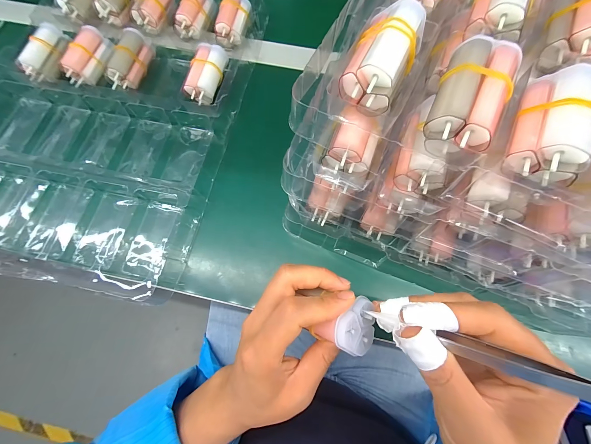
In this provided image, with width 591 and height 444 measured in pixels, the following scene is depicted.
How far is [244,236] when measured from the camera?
0.261 metres

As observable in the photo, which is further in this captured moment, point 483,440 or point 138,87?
point 138,87

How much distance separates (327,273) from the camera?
17.8 centimetres

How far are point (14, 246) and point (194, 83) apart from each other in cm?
23.9

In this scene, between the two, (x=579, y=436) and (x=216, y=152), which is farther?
(x=579, y=436)

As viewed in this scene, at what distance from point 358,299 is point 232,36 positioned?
340mm

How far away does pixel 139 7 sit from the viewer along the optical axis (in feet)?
1.013

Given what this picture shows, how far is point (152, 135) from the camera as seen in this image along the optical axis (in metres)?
0.289

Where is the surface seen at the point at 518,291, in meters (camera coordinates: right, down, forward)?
(0.193, 0.060, 0.218)

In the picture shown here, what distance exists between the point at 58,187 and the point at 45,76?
150mm

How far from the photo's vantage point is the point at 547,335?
9.11 inches

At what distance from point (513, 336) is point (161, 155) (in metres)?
0.329

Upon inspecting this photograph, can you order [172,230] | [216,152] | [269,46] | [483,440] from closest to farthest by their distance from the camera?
1. [483,440]
2. [172,230]
3. [216,152]
4. [269,46]

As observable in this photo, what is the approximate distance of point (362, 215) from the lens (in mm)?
235

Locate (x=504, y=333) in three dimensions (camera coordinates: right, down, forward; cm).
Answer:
(10.2, 5.4, 12.4)

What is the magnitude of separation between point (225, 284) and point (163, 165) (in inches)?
5.89

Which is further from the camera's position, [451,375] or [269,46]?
[269,46]

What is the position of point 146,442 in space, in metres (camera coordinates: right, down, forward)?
(-0.109, 0.162, 0.186)

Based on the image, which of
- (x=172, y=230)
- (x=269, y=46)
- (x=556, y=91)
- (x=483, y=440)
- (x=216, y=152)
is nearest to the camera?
(x=483, y=440)

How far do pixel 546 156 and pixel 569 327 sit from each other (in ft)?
0.550

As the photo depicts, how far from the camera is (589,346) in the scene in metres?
0.225

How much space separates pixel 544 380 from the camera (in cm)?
11.9

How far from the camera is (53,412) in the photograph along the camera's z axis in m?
0.829
